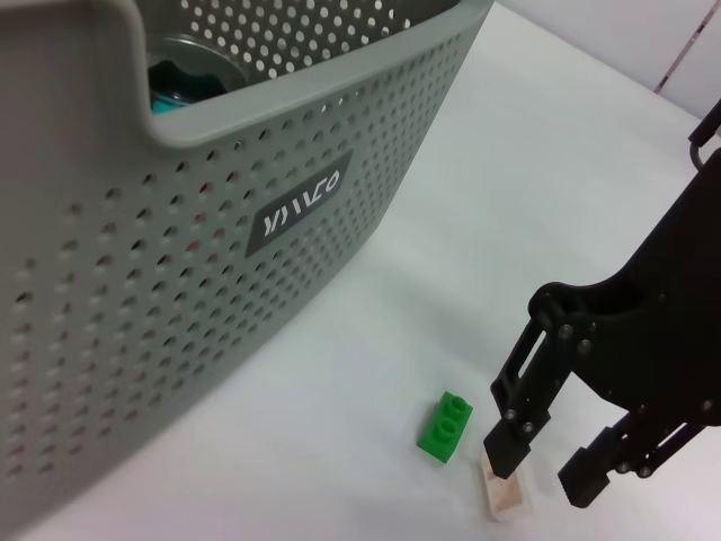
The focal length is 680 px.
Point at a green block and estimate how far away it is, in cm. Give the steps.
Pixel: (447, 426)
Edge pixels: (430, 455), (459, 397)
Apparent span = sqrt((459 - 430)^2 + (455 - 397)^2) = 65 px
Actual span: about 3.1 cm
Distance = focal length * actual span / apparent span = 680 * 3.1 / 65 = 32.4 cm
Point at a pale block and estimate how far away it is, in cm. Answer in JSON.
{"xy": [504, 494], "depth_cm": 30.2}
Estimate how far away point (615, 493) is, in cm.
32.6
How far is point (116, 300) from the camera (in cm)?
17.5
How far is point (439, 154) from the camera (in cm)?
49.8
